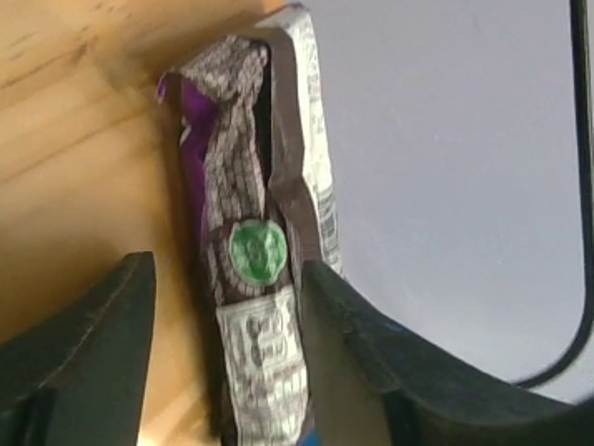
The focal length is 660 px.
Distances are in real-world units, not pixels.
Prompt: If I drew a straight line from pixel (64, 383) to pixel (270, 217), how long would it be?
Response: 9.1 cm.

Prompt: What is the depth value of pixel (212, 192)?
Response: 15.5 cm.

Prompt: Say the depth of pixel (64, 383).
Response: 7.5 cm.

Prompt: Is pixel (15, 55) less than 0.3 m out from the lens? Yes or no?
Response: Yes.

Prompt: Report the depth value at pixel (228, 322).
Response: 16.1 cm.

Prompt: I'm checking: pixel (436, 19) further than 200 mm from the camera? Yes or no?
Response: Yes.

